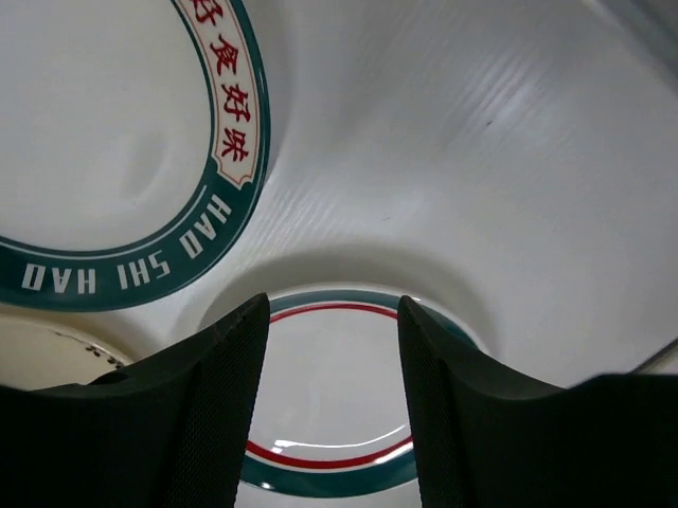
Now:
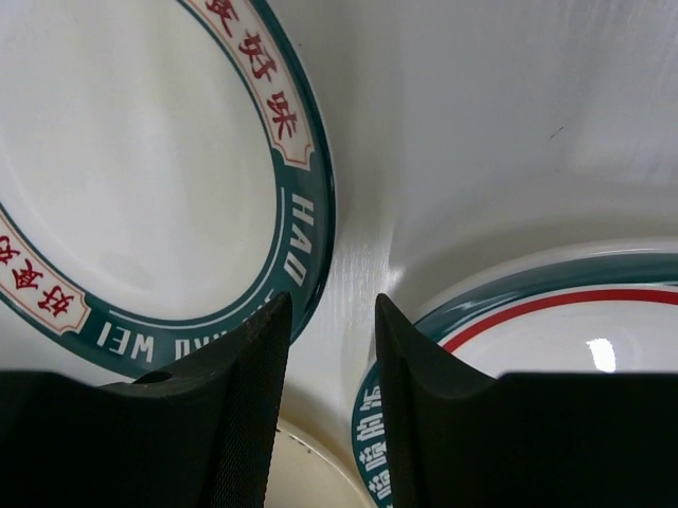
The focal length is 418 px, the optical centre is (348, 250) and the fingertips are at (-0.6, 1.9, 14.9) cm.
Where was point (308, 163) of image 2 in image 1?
[241, 185]
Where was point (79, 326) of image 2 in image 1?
out of view
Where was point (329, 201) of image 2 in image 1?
[247, 218]
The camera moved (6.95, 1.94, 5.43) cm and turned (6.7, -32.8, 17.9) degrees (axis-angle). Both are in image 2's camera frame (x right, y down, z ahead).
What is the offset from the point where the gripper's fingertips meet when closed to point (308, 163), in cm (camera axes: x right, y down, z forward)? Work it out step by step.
In image 1: (241, 185)
Lens distortion: small
Corrected for the turn = (241, 185) rotated by (-6.7, 32.8, -17.9) degrees = (476, 232)
Shift in x = 476 − 308 = 168 px
Pixels from centre = 476 − 348 = 128 px
Depth = (focal length × move right − pixels from centre × move ahead) / shift = (418 × 6.95 − 128 × 5.43) / 168 = (2905.1 − 695.04) / 168 = 2210.06 / 168 = 13.2 cm
Right of the camera = (x − centre x) × depth / focal length = (308 − 348) × 13.2 / 418 = -1.3 cm
Down from the camera = (y − centre y) × depth / focal length = (163 − 250) × 13.2 / 418 = -2.7 cm
Offset = (right, down, depth) − fingertips = (-1.3, -2.7, 13.2) − (-0.6, 1.9, 14.9) = (-0.7, -4.6, -1.7) cm
Between the fingers? no
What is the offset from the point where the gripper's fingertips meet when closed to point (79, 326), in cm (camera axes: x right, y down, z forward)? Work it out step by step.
In image 1: out of view, so can't triangulate
Estimated depth ≈ 20.8 cm
Right of the camera ≈ -13.6 cm
Down from the camera ≈ 3.8 cm
Offset = (right, down, depth) − fingertips = (-13.6, 3.8, 20.8) − (-0.6, 1.9, 14.9) = (-13.0, 1.9, 5.9) cm
Between the fingers? no
